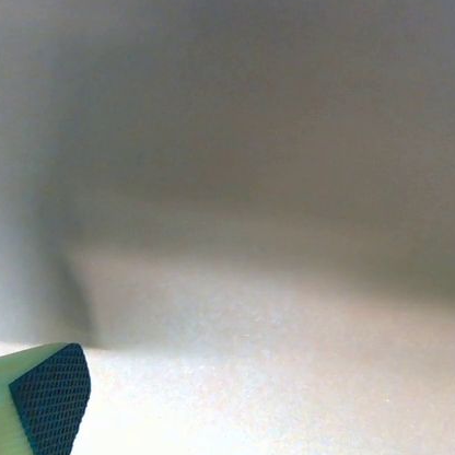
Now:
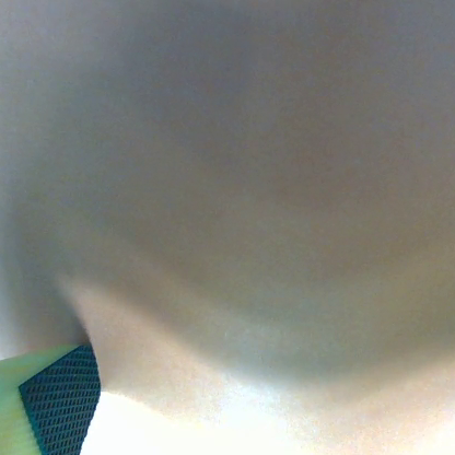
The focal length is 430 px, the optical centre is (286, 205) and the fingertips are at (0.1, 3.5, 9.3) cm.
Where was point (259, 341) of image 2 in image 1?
[264, 311]
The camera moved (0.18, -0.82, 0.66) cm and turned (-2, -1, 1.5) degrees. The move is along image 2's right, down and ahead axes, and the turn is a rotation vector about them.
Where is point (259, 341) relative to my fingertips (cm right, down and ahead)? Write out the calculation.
Same point in image 1: (264, 311)
Lens distortion: small
Corrected for the turn = (264, 311) rotated by (2, 1, -1.5) degrees = (274, 296)
Shift in y = 296 − 341 = -45 px
Pixels from centre = 296 − 205 = 91 px
Depth = (focal length × move down − pixels from centre × move ahead) ÷ shift = (430 × (-0.82) − 91 × 0.66) ÷ (-45) = (-352.6 − 60.06) ÷ (-45) = -412.66 ÷ (-45) = 9.2 cm
Right of the camera = (x − centre x) × depth ÷ focal length = (259 − 286) × 9.2 ÷ 430 = -0.6 cm
Down from the camera = (y − centre y) × depth ÷ focal length = (341 − 205) × 9.2 ÷ 430 = 2.9 cm
From the fingertips = (right, down, depth) − fingertips = (-0.6, 2.9, 9.2) − (0.1, 3.5, 9.3) = (-0.7, -0.6, -0.1) cm
Would the fingertips close on that exact spot? yes
